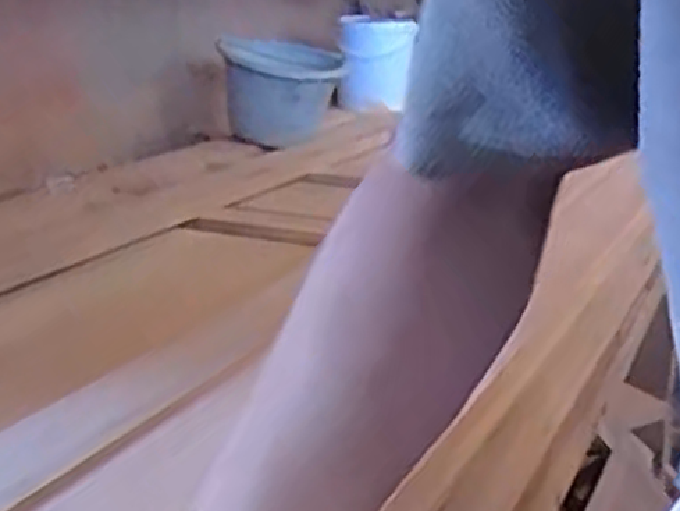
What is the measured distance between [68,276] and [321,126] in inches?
31.95

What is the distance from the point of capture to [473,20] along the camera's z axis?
29.7 centimetres

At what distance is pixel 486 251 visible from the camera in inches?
14.27

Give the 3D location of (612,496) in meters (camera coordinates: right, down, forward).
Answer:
(0.419, 0.369, 1.485)

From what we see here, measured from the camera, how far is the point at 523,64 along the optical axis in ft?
0.998

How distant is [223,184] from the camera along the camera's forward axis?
1393 mm

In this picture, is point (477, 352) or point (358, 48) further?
point (358, 48)

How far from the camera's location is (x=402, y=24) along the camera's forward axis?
6.770 feet

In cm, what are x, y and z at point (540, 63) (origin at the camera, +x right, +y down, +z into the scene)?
(6.5, -6.2, 30.4)

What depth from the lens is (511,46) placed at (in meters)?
0.300

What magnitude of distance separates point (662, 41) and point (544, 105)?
0.052 m

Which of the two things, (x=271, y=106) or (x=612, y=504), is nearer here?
(x=612, y=504)

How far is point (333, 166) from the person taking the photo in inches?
59.83

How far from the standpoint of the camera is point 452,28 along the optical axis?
0.301m

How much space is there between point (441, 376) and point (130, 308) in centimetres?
62.3

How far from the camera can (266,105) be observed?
1635mm

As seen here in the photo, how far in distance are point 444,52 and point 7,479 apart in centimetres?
39.0

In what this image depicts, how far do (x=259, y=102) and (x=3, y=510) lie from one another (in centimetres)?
118.0

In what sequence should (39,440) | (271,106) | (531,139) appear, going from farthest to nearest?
(271,106)
(39,440)
(531,139)

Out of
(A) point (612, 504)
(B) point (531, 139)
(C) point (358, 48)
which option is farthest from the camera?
(C) point (358, 48)

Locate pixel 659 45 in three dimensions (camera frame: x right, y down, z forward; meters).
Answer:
(0.093, -0.061, 0.272)

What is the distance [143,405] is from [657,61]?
1.509 ft

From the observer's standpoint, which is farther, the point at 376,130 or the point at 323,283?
the point at 376,130
